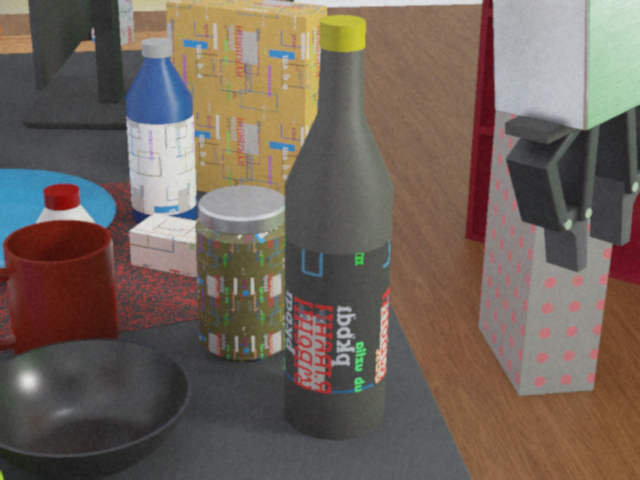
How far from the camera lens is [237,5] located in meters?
1.176

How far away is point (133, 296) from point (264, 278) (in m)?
0.187

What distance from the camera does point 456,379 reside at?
2.366 m

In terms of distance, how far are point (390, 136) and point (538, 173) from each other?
333.6 cm

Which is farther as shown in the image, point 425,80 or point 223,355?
point 425,80

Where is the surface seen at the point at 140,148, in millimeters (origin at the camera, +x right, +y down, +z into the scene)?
(-182, -93, 1135)

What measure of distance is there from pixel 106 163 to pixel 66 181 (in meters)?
0.115

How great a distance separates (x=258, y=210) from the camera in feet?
2.889

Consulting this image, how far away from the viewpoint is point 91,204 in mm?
1183

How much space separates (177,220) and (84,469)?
0.400 metres

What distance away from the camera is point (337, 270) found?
765mm

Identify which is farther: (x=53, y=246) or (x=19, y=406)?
(x=53, y=246)

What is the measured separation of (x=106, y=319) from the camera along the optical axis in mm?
892

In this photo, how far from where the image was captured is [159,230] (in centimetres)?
107.1

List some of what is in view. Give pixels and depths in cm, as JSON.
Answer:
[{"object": "bottle", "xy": [337, 254], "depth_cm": 76.0}, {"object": "jar", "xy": [241, 272], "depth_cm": 88.1}]

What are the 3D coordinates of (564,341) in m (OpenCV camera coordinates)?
(0.494, 0.205, 2.267)

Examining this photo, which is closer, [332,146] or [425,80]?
[332,146]

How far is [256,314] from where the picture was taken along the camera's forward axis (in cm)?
89.8
